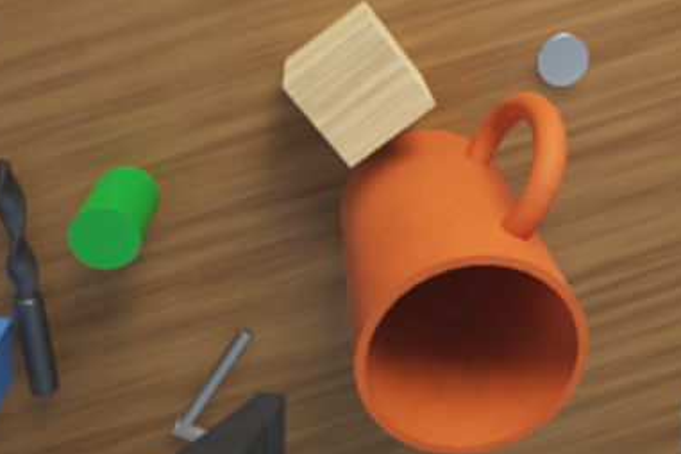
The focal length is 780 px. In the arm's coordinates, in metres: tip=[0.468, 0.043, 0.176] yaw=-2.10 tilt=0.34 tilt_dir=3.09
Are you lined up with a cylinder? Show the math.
Cylinder: pixel (115, 218)
Where the gripper would land: (400, 157)
Error right in the picture: about -0.103 m
Error up in the picture: about -0.006 m
Picture right, in the arm's axes = (cos(yaw), sin(yaw)) = (cos(-2.10), sin(-2.10)) = (-0.505, -0.863)
Picture up, in the arm's axes = (-sin(yaw), cos(yaw)) = (0.863, -0.505)
Move = error right * picture right + error up * picture up = -0.103 * (-0.505, -0.863) + (-0.006) * (0.863, -0.505) = (0.047, 0.092) m
New position = tip + move = (0.468, 0.043) + (0.047, 0.092) = (0.515, 0.135) m
Distance to move = sqrt(0.047^2 + 0.092^2) = 0.103 m
Lined up (within 0.02 m)? 0.103 >= 0.02, so no
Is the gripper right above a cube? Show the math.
Cube: pixel (356, 84)
Where the gripper would land: (400, 157)
Error right in the picture: about -0.019 m
Error up in the picture: about 0.040 m
Picture right, in the arm's axes = (cos(yaw), sin(yaw)) = (cos(-2.10), sin(-2.10)) = (-0.505, -0.863)
Picture up, in the arm's axes = (-sin(yaw), cos(yaw)) = (0.863, -0.505)
Move = error right * picture right + error up * picture up = -0.019 * (-0.505, -0.863) + 0.040 * (0.863, -0.505) = (0.044, -0.004) m
New position = tip + move = (0.468, 0.043) + (0.044, -0.004) = (0.512, 0.039) m
Distance to move = sqrt(0.044^2 + (-0.004)^2) = 0.044 m
Lined up (within 0.02 m)? 0.044 >= 0.02, so no
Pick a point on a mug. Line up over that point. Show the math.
Mug: pixel (470, 322)
Where the gripper would land: (400, 157)
Error right in the picture: about 0.023 m
Error up in the picture: about -0.056 m
Picture right, in the arm's axes = (cos(yaw), sin(yaw)) = (cos(-2.10), sin(-2.10)) = (-0.505, -0.863)
Picture up, in the arm's axes = (-sin(yaw), cos(yaw)) = (0.863, -0.505)
Move = error right * picture right + error up * picture up = 0.023 * (-0.505, -0.863) + (-0.056) * (0.863, -0.505) = (-0.060, 0.008) m
New position = tip + move = (0.468, 0.043) + (-0.060, 0.008) = (0.408, 0.051) m
Distance to move = sqrt((-0.060)^2 + 0.008^2) = 0.061 m
Already lined up (within 0.02 m)? 0.061 >= 0.02, so no
